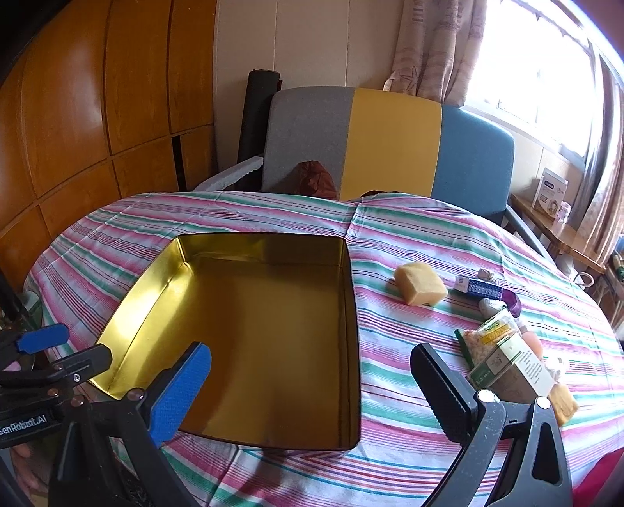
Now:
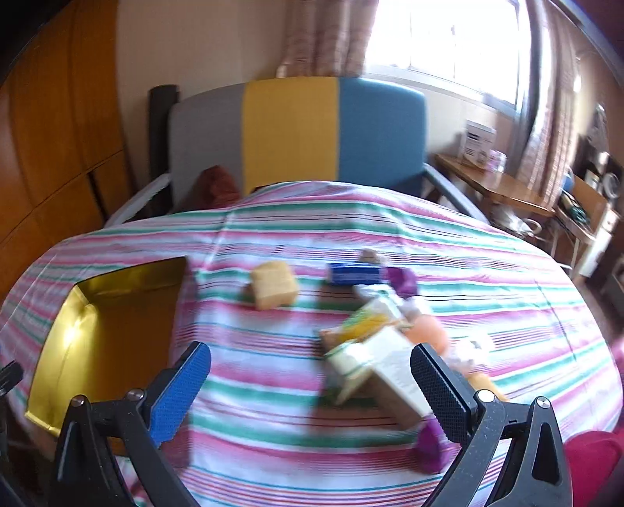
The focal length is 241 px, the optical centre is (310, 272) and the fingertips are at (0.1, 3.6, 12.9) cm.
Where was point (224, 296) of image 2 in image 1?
[370, 286]
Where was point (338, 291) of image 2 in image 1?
[464, 301]
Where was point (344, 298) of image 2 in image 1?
[469, 308]
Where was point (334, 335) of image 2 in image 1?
[476, 336]
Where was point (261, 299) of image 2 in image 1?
[416, 294]
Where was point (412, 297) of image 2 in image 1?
[519, 317]
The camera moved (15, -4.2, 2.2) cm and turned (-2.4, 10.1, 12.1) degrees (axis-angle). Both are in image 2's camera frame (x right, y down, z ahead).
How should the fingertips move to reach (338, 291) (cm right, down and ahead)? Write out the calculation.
In image 1: (464, 301)
Lens distortion: too large to triangulate
Estimated depth ≈ 34.5 cm
Right of the camera = (x - centre x) · depth / focal length = (338 - 310) · 34.5 / 241 = 4.0 cm
Down from the camera = (y - centre y) · depth / focal length = (291 - 272) · 34.5 / 241 = 2.7 cm
From the fingertips = (right, down, depth) - fingertips = (4.0, 2.7, 34.5) - (0.1, 3.6, 12.9) = (3.9, -0.9, 21.6) cm
Between the fingers? no
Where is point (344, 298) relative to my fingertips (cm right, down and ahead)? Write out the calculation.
In image 1: (469, 308)
Lens distortion: too large to triangulate
Estimated depth ≈ 33.4 cm
Right of the camera ≈ 4.9 cm
Down from the camera ≈ 3.7 cm
From the fingertips = (right, down, depth) - fingertips = (4.9, 3.7, 33.4) - (0.1, 3.6, 12.9) = (4.8, 0.1, 20.5) cm
Between the fingers? no
